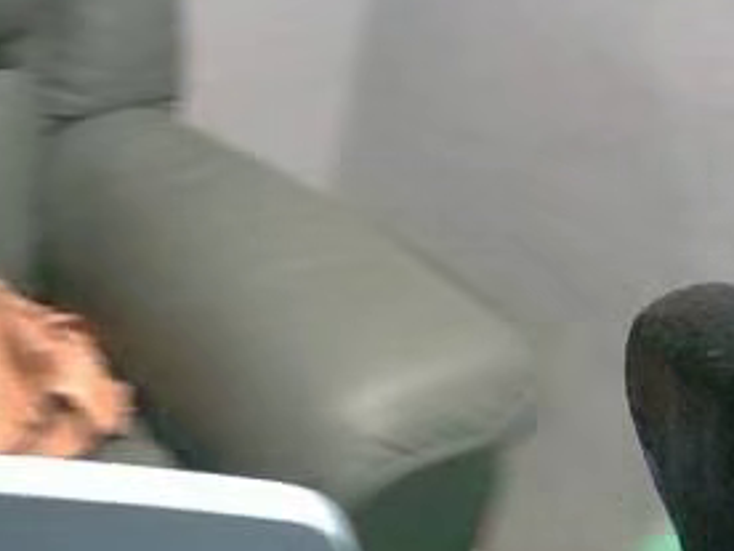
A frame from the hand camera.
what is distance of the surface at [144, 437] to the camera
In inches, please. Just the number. 32
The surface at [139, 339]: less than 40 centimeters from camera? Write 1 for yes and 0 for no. 0
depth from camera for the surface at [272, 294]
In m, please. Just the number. 0.83
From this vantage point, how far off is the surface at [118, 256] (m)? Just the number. 0.90
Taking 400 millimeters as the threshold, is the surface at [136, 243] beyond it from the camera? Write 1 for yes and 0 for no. 1
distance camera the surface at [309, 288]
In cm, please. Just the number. 84
